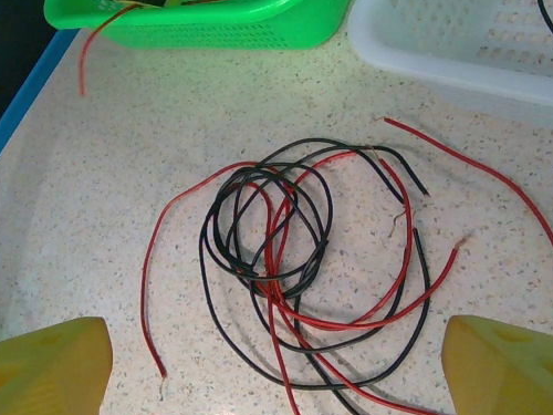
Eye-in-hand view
**Question:** In a per-half count of items, which half's total, right or left, does the white basket at x=446, y=16 not add to?
**Answer:** Left

**Question:** To blur out the part of the white basket at x=446, y=16 for privacy, which half of the image can stay sharp, left or right?
**Answer:** Left

